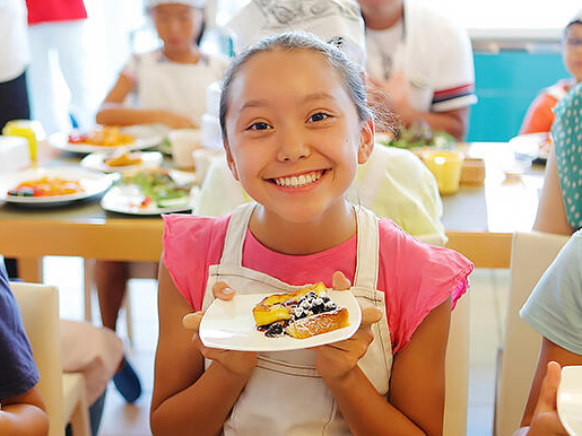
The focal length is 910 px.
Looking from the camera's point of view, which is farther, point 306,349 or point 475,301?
point 475,301

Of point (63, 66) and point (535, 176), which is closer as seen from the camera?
point (535, 176)

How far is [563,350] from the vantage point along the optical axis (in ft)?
4.47

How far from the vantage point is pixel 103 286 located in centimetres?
321

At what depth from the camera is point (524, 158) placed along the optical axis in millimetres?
2704

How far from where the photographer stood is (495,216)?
2227mm

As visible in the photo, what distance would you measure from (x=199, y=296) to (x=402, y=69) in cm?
201

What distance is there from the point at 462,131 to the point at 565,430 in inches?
92.9

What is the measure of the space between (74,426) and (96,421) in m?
0.21

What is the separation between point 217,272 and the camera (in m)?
1.45

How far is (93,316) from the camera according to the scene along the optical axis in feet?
12.0

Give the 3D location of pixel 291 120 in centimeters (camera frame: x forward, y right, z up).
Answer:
(133, 0, 14)

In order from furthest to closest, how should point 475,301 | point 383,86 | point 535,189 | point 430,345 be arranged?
point 475,301, point 383,86, point 535,189, point 430,345

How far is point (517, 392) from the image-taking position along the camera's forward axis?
1726 millimetres

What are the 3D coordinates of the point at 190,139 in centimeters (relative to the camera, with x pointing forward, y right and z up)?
(271, -30, 23)

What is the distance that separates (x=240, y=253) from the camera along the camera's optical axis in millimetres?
1469

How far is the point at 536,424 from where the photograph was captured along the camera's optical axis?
1.12m

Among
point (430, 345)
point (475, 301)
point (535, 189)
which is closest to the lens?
point (430, 345)

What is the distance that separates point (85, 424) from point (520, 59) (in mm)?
3559

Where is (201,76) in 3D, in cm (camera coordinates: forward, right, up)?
(369, -36, 57)

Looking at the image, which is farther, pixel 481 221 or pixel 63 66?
pixel 63 66

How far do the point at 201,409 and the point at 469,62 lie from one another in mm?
2335

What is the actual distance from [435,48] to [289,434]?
87.4 inches
